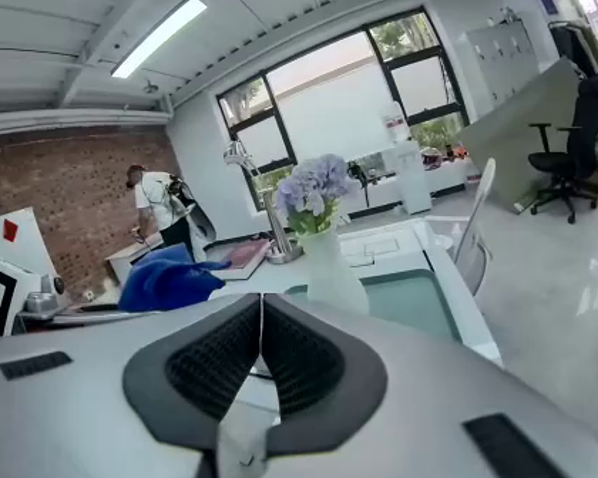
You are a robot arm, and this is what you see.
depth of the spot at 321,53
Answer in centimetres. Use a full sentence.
From the viewpoint of this photo, the spot at 321,53 is 242.2 cm away.
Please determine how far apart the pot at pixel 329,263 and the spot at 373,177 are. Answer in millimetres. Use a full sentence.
The actual distance between the pot at pixel 329,263 and the spot at 373,177 is close to 2980 mm.
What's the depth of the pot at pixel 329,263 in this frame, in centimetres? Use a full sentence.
The camera sees the pot at pixel 329,263 at a depth of 34.4 cm.
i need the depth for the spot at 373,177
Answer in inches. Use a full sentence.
The distance from the camera to the spot at 373,177 is 117.4 in.
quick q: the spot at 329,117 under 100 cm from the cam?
no
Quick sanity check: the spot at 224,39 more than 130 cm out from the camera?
yes
